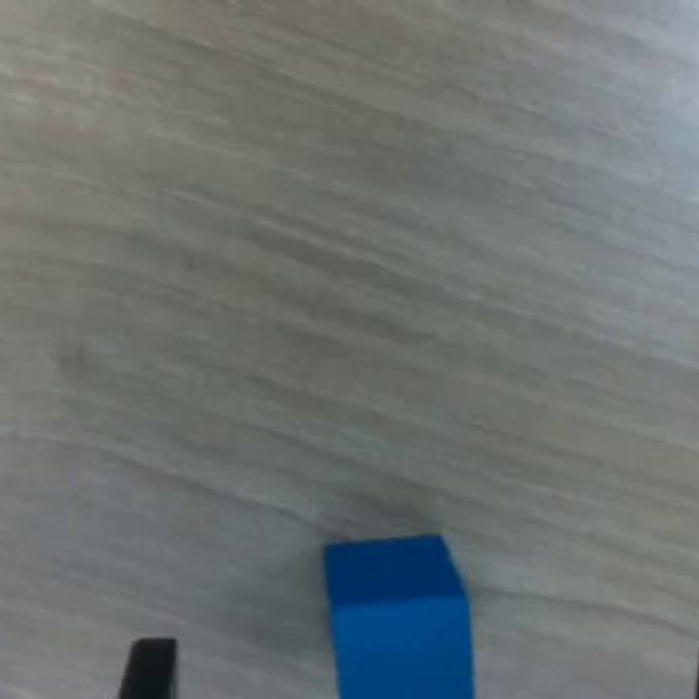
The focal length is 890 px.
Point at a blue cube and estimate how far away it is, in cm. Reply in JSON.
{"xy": [399, 600], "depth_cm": 16.4}
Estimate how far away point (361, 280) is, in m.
0.173
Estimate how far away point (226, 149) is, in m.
0.167
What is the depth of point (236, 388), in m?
0.179
